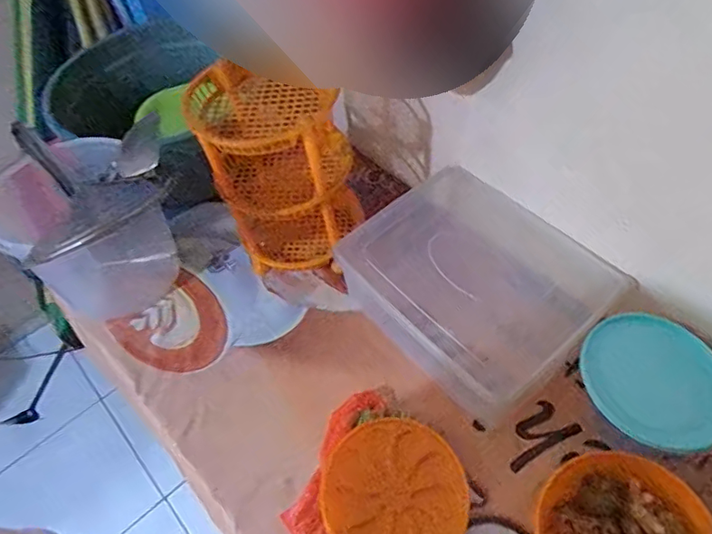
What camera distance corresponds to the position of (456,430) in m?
0.78

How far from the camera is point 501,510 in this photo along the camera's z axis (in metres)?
0.72

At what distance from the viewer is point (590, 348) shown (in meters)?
0.71

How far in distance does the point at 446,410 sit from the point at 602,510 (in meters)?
0.23

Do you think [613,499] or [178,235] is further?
[178,235]

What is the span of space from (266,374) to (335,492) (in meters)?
0.25

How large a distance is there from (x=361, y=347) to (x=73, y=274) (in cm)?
54.0

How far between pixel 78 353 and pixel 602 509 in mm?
1505

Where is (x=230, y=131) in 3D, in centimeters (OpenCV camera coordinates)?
(-18.6, -20.1, 80.0)

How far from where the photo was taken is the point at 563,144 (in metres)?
0.77

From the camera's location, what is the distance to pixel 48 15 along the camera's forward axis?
4.199 ft

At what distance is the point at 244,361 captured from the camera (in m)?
0.90

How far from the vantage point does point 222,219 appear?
3.454 ft

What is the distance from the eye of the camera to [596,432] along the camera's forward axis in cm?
75.2

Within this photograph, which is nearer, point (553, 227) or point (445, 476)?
point (445, 476)

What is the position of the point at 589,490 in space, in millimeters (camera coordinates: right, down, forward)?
(283, 270, 646)

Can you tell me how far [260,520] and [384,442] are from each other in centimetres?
19.4

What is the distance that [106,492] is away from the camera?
1.68 meters

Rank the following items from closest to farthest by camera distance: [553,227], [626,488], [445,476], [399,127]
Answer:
[626,488], [445,476], [553,227], [399,127]

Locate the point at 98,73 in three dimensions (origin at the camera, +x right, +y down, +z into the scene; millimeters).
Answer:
(-585, -440, 1237)

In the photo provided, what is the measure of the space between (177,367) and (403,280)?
1.303 ft

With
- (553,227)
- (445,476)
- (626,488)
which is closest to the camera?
(626,488)

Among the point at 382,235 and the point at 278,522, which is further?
the point at 382,235
